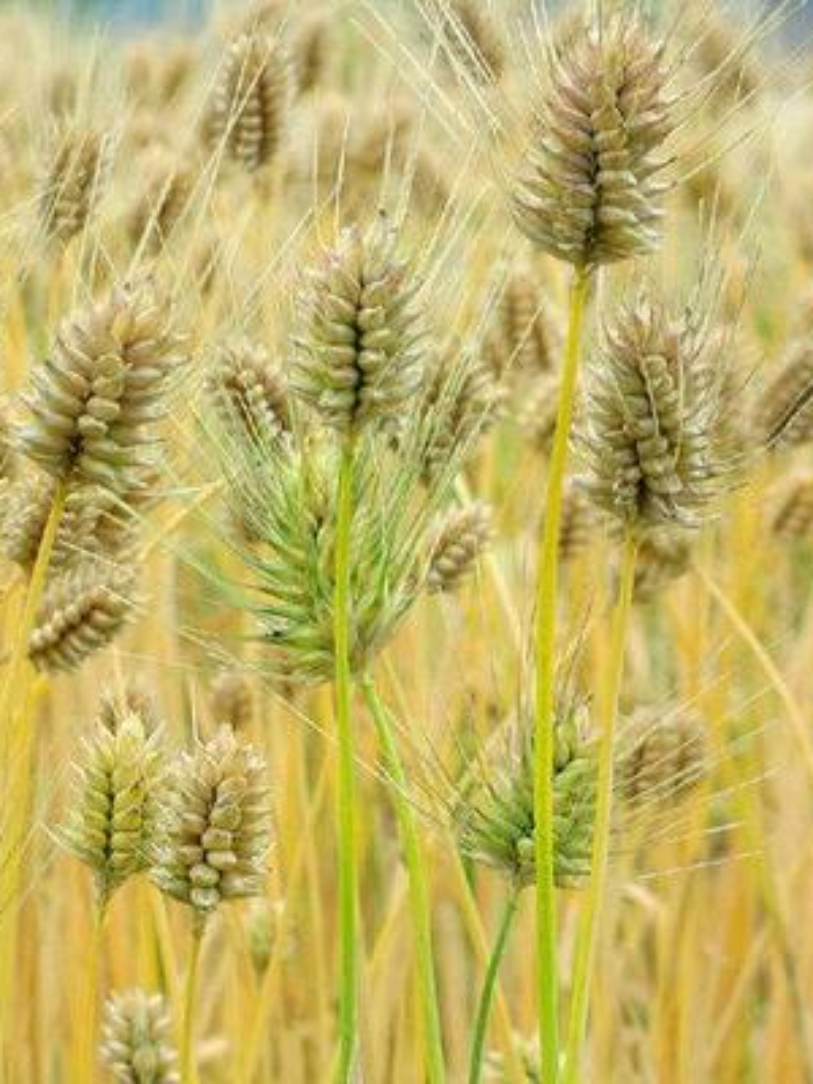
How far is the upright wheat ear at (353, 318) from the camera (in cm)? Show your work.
Edge pixels: (384, 230), (339, 433)
Actual size ≈ 4.2 cm
Size in pixels = √((384 − 339)² + (433 − 230)²) = 208 px
Focal length ≈ 7180 px
Depth = focal length × actual size / size in pixels = 7180 × 4.2 / 208 = 145.0 cm
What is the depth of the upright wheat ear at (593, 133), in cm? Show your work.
Edge pixels: (637, 23), (572, 265)
Actual size ≈ 5.0 cm
Size in pixels = √((637 − 572)² + (265 − 23)²) = 251 px
Depth = focal length × actual size / size in pixels = 7180 × 5.0 / 251 = 143.0 cm
